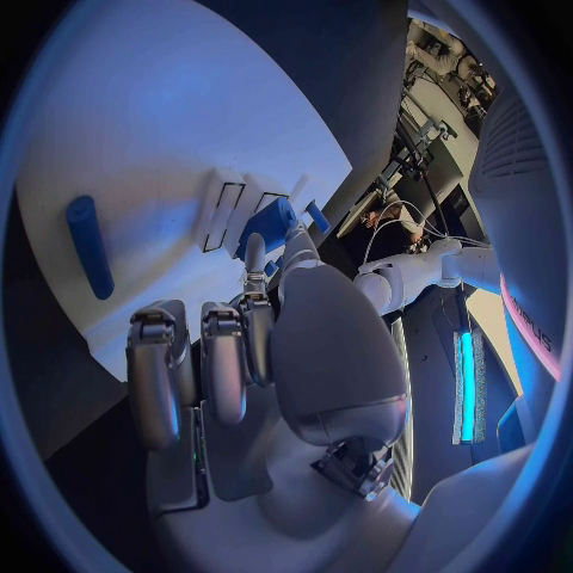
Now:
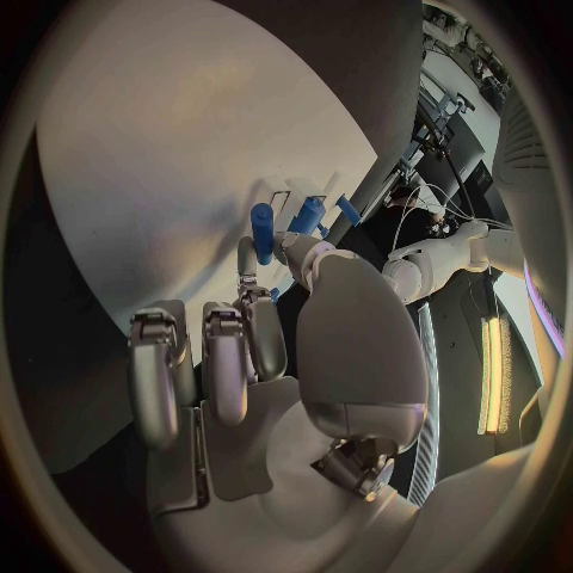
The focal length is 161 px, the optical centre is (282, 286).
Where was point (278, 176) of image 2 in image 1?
[234, 168]
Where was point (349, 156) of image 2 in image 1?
[318, 161]
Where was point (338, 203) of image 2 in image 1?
[307, 209]
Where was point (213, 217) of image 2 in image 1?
[161, 204]
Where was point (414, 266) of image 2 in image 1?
[384, 280]
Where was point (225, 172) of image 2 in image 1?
[173, 157]
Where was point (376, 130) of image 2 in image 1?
[351, 139]
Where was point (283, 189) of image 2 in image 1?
[236, 181]
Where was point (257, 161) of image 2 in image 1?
[209, 149]
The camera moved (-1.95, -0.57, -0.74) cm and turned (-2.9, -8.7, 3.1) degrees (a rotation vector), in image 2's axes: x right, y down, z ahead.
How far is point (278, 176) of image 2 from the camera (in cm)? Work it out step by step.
In image 1: (234, 168)
Lens distortion: too large to triangulate
Depth ≈ 10.9 cm
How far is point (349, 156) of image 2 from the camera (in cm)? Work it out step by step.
In image 1: (318, 161)
Lens distortion: too large to triangulate
Depth ≈ 16.2 cm
